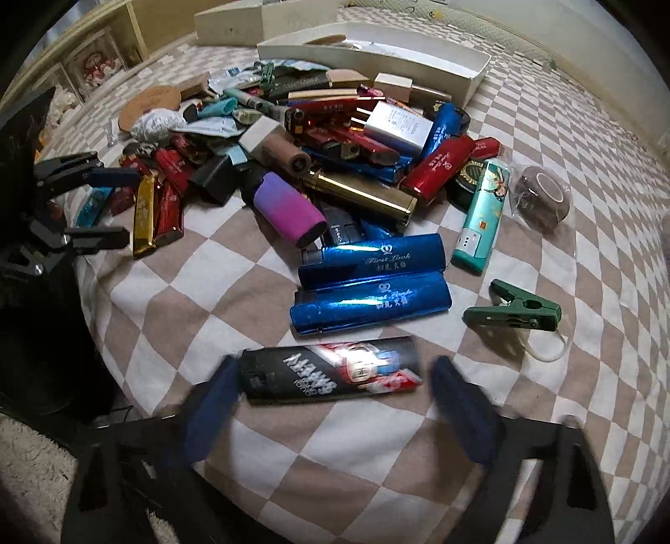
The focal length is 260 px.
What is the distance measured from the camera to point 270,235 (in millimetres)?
148

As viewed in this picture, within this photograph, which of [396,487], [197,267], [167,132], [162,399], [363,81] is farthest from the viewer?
[363,81]

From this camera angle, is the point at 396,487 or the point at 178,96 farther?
the point at 178,96

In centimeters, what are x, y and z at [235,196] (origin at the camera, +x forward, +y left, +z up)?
(16.2, 7.2, 6.4)

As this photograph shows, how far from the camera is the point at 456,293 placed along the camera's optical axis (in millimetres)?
132

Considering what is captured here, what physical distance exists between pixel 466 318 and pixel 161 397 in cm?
17.2

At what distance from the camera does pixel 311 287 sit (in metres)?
0.128

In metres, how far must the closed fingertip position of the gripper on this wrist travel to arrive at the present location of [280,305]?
0.041

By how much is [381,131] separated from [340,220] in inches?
3.16

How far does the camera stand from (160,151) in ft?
0.556

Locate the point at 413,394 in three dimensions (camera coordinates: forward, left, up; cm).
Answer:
(10.6, -3.4, -4.8)

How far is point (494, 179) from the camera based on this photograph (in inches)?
5.40

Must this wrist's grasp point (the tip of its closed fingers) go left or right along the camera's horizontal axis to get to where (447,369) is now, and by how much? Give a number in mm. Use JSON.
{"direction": "right", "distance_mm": 44}

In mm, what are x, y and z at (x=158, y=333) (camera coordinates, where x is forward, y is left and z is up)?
(120, 102, -26)

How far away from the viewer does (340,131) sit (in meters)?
0.160

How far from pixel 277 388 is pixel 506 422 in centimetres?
8.9

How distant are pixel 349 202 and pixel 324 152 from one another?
0.035 m

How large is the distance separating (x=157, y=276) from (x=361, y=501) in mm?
166

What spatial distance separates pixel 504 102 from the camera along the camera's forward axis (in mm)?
254

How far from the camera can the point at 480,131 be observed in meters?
0.205

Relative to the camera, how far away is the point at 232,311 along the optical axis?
4.95 inches

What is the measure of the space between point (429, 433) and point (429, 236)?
0.331 feet

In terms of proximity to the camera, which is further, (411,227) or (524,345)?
(411,227)

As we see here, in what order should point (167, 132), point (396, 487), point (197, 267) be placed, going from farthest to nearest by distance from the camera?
point (167, 132)
point (197, 267)
point (396, 487)

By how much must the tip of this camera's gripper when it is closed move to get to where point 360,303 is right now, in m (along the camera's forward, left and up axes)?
(-0.009, -0.009, 0.029)

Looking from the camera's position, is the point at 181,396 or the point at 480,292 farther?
the point at 480,292

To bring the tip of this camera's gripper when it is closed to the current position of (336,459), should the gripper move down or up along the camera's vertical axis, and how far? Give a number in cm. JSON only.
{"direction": "down", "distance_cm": 3.8}
